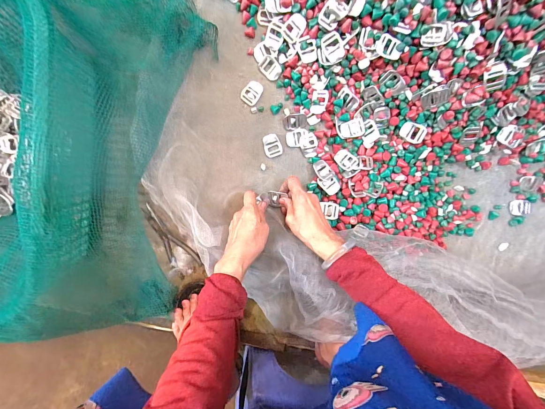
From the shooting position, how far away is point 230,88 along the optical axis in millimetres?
451

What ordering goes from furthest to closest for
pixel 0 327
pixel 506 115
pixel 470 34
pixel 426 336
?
pixel 506 115 > pixel 470 34 > pixel 0 327 > pixel 426 336

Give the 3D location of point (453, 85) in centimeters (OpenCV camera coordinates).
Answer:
(28.1, -18.5, 40.6)

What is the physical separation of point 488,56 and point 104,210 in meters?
0.665

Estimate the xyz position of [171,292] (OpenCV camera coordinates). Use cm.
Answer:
(-17.3, 15.2, 45.1)

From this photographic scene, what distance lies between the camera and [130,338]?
66.9 centimetres

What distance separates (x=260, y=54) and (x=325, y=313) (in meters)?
0.428

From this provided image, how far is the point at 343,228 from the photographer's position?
462 millimetres

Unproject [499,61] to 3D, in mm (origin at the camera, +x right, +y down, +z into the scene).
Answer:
(326, -205, 375)

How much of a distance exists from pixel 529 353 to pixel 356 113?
1.397ft

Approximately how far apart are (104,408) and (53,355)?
552 millimetres

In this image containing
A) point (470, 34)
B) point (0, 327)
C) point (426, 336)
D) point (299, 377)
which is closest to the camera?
point (426, 336)

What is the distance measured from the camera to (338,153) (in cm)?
45.9

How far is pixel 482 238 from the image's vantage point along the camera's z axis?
0.486m

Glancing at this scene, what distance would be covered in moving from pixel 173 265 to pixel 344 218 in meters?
0.318

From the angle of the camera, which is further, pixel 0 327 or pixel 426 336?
pixel 0 327

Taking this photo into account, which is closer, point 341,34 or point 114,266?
point 341,34

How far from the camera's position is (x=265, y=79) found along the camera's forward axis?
452mm

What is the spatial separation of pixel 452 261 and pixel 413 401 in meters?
0.300

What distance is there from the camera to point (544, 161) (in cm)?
46.0

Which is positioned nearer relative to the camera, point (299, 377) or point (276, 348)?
point (276, 348)

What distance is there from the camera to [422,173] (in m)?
0.461
